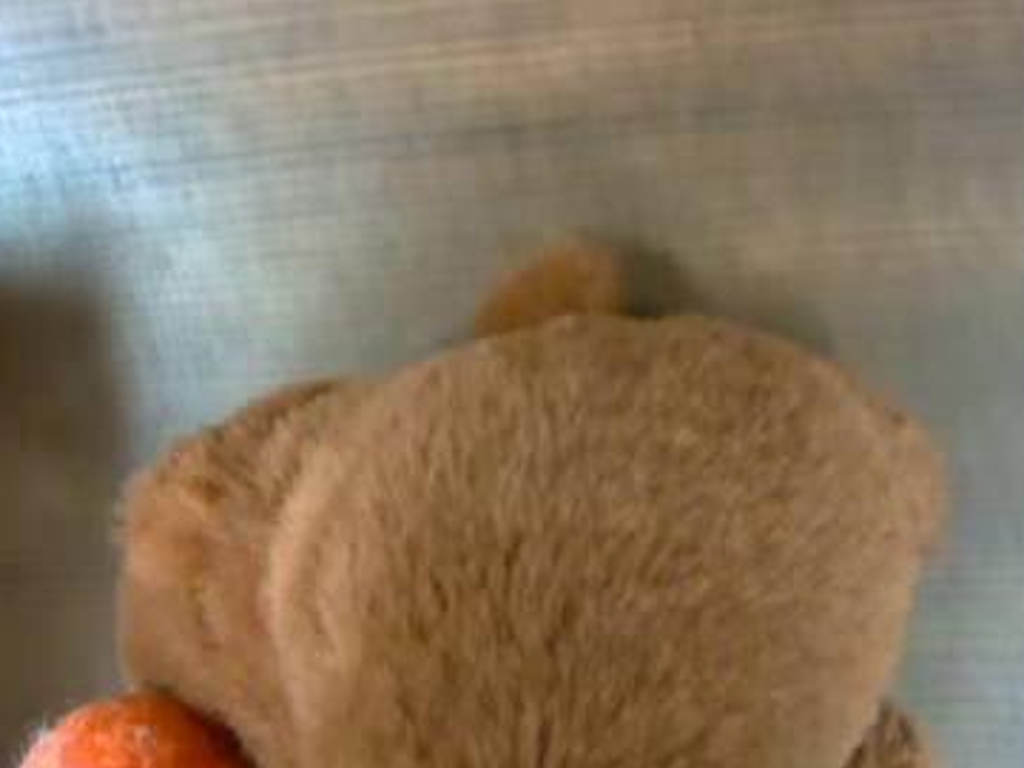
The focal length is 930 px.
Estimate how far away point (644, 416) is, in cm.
9.2
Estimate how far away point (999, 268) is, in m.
0.126
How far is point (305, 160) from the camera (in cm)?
13.1
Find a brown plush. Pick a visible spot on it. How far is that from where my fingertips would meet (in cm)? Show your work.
Where the fingertips would meet: at (555, 754), depth: about 9.5 cm
Brown plush: at (524, 564), depth: about 8.2 cm
Ahead = object depth - fingertip depth = 8.2 - 9.5 = -1.3 cm
Right of the fingertips: about -0.3 cm
Down from the fingertips: about -2.2 cm
Total distance = sqrt(ahead^2 + right^2 + down^2) = sqrt((-1.3)^2 + (-0.3)^2 + (-2.2)^2) = 2.6 cm
